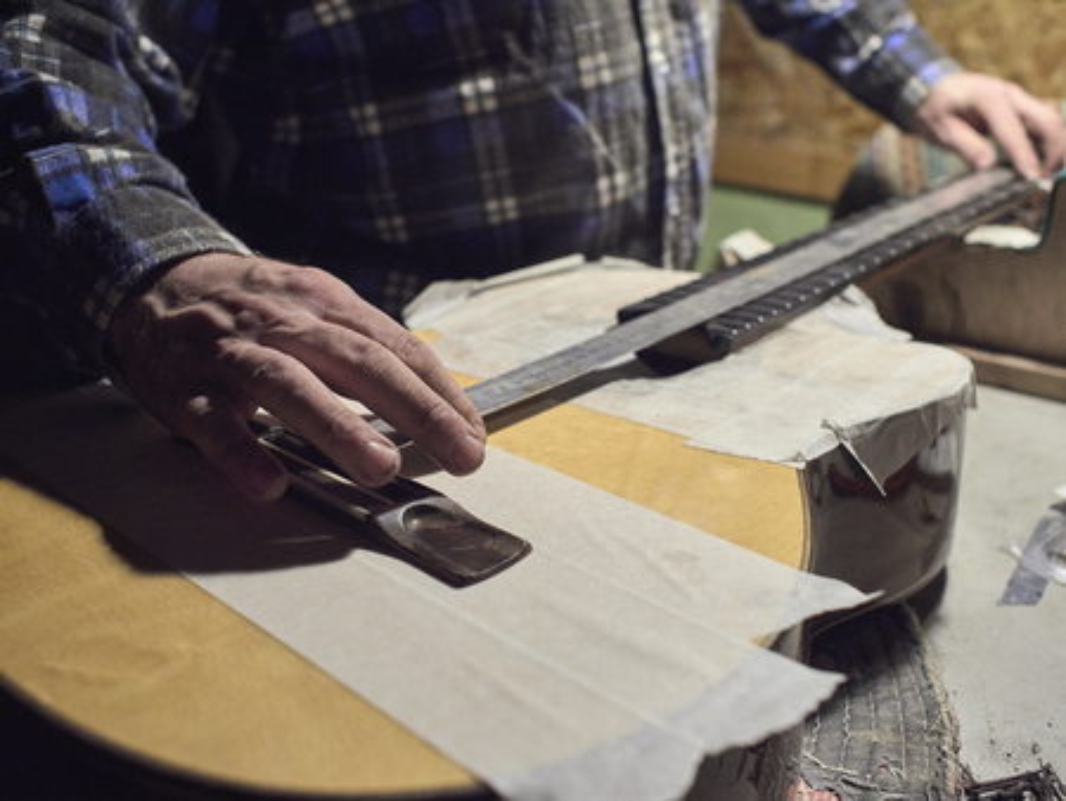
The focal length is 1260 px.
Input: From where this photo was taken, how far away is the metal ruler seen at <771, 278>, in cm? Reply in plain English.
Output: The metal ruler seen at <771, 278> has a depth from the camera of 71.5 cm.
